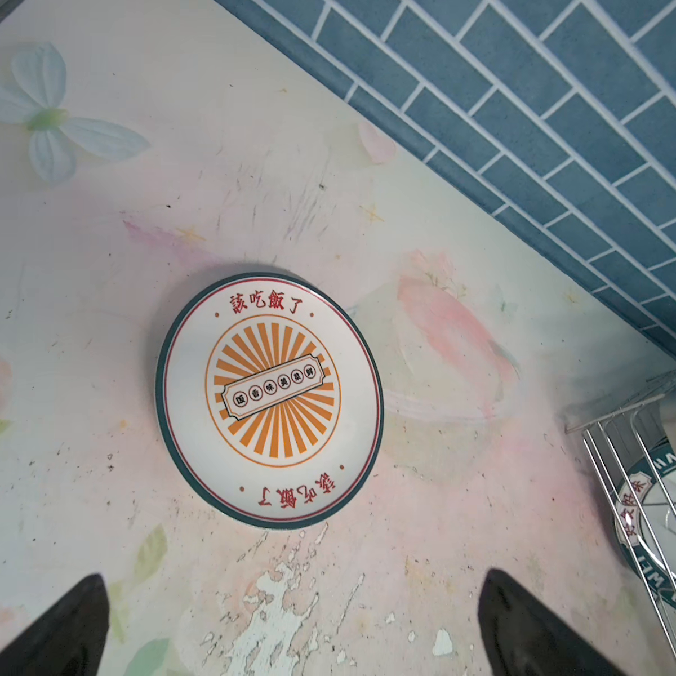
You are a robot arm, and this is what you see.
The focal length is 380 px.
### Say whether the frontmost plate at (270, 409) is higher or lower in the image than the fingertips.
In the image, the frontmost plate at (270, 409) appears higher than the fingertips.

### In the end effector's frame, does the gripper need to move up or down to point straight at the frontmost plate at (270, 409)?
You'd move down.

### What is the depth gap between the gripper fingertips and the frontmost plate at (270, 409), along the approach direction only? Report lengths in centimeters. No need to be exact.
Roughly 19 centimeters ahead of the tips.

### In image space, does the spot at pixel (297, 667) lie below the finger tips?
Yes.

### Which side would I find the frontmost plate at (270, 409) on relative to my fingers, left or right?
Left, no doubt.

